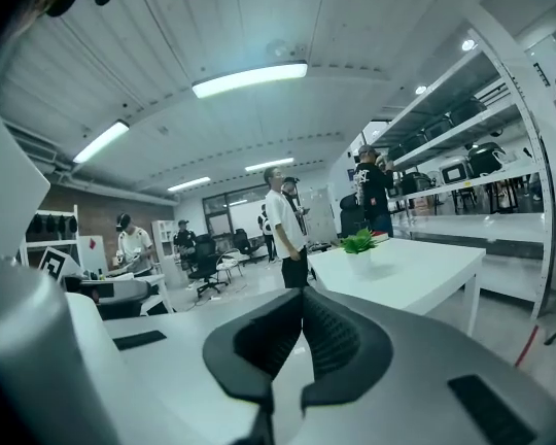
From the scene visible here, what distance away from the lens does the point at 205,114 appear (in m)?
2.22

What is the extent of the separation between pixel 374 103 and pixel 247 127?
106.21 inches

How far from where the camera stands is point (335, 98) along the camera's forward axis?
7.448 feet

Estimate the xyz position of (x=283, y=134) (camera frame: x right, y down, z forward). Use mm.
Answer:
(95, -2101, 3409)

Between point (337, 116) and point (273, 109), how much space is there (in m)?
1.52

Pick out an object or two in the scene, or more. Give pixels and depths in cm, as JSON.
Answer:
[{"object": "plant", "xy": [359, 243], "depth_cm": 58.1}]

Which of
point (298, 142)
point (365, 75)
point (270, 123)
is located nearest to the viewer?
point (365, 75)

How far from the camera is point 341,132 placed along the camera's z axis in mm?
3606

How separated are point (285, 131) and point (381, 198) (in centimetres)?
276.1

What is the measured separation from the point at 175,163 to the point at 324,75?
3949 mm

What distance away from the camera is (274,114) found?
2.61m

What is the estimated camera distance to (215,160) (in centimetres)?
402.4

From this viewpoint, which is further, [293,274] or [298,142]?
[298,142]

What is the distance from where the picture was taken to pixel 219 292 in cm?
313.6

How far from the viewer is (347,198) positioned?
5.671 feet

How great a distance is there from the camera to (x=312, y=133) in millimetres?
3556

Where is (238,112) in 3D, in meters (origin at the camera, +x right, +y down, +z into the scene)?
(-0.745, -1.893, 2.363)

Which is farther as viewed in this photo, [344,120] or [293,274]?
[344,120]
